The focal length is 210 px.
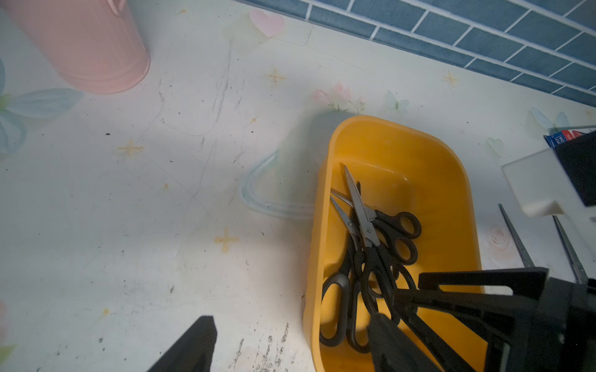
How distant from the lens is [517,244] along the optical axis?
12.12 inches

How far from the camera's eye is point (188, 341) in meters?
0.074

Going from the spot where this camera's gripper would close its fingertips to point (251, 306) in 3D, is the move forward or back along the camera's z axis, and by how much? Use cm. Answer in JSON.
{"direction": "forward", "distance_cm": 10.9}

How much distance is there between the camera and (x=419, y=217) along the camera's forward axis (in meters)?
0.269

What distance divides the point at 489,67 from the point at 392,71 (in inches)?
9.73

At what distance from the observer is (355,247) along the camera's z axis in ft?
0.768

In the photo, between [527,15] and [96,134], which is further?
[527,15]

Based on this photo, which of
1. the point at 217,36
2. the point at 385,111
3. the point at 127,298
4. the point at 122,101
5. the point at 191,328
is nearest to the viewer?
the point at 191,328

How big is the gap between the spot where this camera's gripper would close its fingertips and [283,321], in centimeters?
12.9

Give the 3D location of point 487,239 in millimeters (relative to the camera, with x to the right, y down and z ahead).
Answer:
(280, 56, 298)

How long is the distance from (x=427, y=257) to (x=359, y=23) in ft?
1.227

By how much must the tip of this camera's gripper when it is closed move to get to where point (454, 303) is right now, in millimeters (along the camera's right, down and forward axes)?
(103, 13, 37)

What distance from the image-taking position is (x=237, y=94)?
10.57 inches

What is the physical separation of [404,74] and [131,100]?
0.404m

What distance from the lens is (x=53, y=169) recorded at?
0.199 m

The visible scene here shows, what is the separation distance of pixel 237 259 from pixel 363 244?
137 mm

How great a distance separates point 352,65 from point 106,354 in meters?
0.436

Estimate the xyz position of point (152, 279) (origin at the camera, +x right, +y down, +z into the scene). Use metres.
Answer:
(-0.128, 0.071, 0.192)

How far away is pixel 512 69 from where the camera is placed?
0.423m

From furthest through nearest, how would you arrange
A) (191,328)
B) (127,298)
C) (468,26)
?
(468,26), (127,298), (191,328)

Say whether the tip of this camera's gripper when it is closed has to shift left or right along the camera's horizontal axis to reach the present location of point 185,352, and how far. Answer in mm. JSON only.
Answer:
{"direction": "left", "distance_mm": 35}

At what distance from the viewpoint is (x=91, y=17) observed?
17.6 centimetres

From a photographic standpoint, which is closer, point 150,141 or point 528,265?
point 150,141

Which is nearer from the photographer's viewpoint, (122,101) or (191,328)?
(191,328)

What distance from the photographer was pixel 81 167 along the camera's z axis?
205mm

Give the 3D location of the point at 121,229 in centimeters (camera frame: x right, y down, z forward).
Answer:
(-16.2, 2.8, 19.8)

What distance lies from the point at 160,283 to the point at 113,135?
15.4 cm
